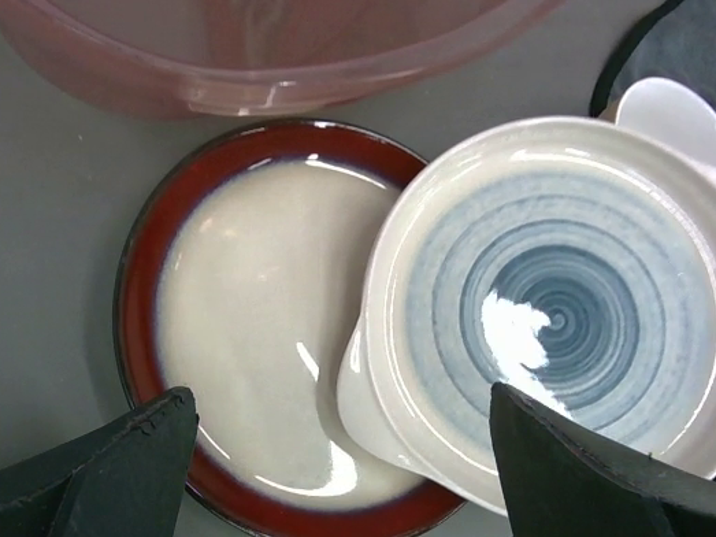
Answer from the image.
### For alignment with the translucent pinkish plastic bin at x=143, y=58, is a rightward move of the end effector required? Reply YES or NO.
NO

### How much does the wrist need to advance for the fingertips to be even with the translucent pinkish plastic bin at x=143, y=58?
0.070 meters

